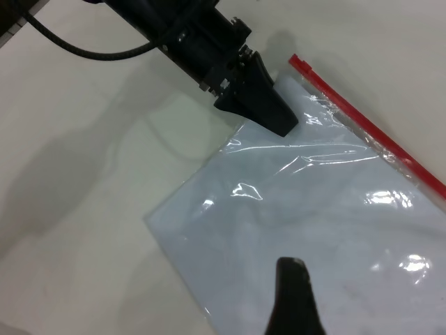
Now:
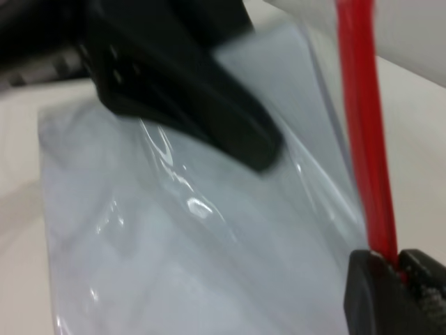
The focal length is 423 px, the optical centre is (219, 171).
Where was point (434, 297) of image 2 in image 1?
on the gripper
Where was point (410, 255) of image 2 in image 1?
on the gripper
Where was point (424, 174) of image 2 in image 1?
out of view
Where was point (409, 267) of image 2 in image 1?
on the gripper
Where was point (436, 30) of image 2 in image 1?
out of view
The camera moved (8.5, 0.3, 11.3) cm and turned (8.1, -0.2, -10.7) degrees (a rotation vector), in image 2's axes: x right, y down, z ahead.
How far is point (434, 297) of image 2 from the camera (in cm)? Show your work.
In image 1: it moves with the camera, so can't triangulate
Estimated depth ≈ 9.8 cm
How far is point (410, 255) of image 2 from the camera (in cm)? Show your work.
In image 1: it moves with the camera, so can't triangulate
Estimated depth ≈ 11.4 cm
